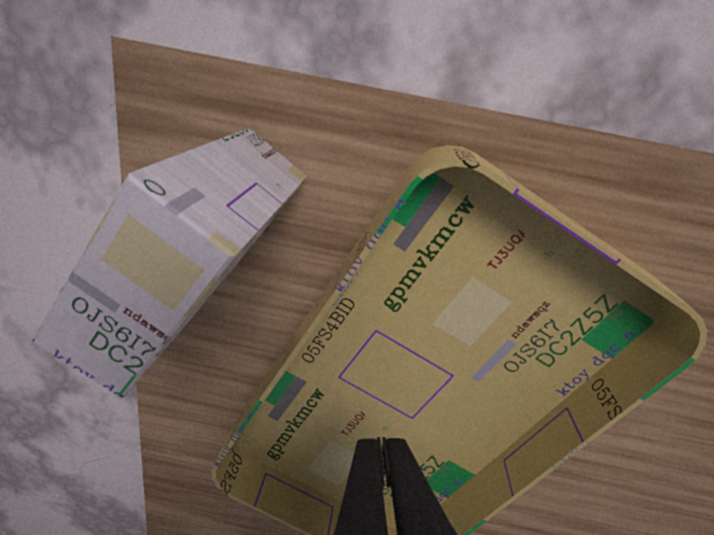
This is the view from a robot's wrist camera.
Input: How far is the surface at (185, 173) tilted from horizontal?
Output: 90°
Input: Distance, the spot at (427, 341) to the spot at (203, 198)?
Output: 11.5 cm
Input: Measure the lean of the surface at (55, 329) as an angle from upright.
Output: 90°
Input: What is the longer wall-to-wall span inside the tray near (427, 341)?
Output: 18.2 cm
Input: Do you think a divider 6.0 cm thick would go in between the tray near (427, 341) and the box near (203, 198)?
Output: Nope
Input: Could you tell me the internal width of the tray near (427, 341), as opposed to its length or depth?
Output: 11.2 cm
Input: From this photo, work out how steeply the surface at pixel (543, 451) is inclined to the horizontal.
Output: 90°
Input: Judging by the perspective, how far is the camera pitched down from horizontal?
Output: 64°
